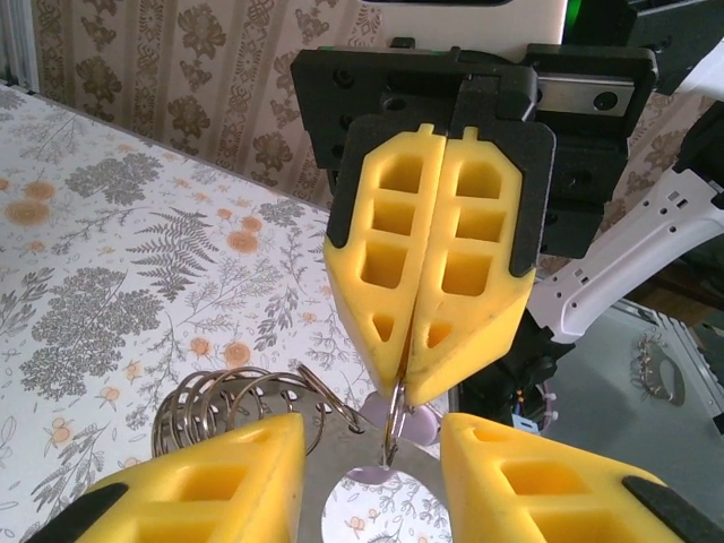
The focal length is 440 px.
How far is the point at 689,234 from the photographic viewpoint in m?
0.38

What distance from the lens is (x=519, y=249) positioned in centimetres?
10.0

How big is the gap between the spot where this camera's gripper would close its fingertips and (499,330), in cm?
3.7

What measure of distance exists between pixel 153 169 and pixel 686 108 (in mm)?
770

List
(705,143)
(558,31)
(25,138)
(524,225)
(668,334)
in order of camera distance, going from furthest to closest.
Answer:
(668,334) > (25,138) > (705,143) > (558,31) > (524,225)

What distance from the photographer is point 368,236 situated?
0.11 metres

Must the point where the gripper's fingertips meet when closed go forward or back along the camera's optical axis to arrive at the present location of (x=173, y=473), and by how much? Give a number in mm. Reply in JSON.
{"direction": "back", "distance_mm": 26}

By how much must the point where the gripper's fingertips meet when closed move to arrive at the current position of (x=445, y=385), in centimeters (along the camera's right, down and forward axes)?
(1.7, -0.7, 1.1)

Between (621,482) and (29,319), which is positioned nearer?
(621,482)

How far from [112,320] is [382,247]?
43.0 cm

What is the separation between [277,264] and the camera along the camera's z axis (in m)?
0.59

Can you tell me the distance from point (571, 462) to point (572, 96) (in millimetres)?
101

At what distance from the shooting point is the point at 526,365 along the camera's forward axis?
1.595 feet

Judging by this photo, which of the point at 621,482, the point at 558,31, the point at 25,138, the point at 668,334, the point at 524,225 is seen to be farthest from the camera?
the point at 668,334

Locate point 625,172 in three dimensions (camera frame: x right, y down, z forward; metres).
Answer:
(0.419, -0.161, 0.706)

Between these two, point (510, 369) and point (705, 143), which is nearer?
point (705, 143)

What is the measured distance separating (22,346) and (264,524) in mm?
445

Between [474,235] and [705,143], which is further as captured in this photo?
[705,143]

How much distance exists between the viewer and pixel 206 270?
1.751ft

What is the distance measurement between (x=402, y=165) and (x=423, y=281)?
0.104 ft

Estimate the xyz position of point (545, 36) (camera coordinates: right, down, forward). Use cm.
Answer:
(5.1, -6.7, 12.3)

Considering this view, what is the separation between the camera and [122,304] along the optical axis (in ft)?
1.51

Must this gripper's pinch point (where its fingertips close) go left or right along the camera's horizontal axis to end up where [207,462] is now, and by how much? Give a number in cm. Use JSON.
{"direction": "left", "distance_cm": 2.7}

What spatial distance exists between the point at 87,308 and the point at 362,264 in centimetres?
43.9

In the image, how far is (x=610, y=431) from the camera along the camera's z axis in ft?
2.04

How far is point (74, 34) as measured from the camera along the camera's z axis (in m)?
0.64

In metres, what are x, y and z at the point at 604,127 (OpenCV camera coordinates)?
(0.071, -0.043, 0.130)
